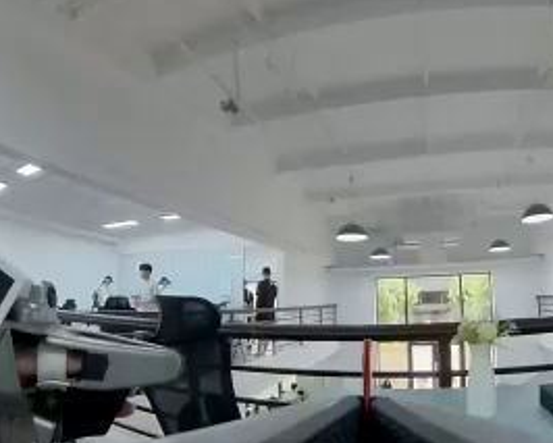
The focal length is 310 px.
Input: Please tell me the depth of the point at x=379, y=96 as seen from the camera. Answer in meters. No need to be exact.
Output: 3.78 meters
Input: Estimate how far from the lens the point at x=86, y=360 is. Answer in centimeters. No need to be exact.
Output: 22 centimeters
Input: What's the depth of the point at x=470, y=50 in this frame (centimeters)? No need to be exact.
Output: 284 centimeters
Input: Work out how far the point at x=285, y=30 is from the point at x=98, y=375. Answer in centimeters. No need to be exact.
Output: 322 centimeters
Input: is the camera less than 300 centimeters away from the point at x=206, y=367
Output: yep
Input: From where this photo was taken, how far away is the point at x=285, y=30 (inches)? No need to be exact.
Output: 111 inches
